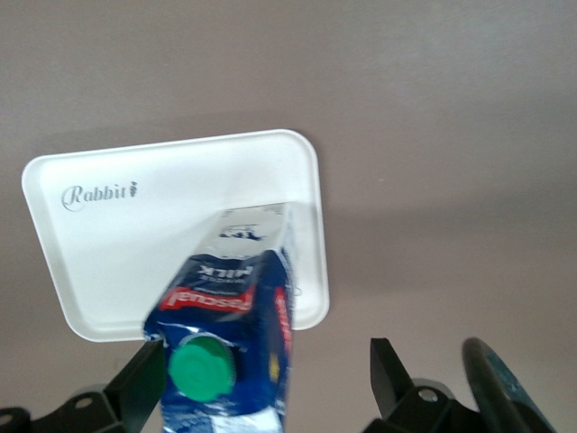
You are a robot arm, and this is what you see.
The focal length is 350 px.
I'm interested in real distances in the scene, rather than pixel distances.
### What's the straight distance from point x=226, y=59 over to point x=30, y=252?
30.8 centimeters

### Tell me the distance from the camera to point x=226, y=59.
32.6 centimeters

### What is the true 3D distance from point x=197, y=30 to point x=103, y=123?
13.2 centimeters

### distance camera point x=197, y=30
31.9 centimeters

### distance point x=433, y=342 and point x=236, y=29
39.2 centimeters

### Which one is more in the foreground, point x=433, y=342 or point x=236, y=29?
point x=236, y=29

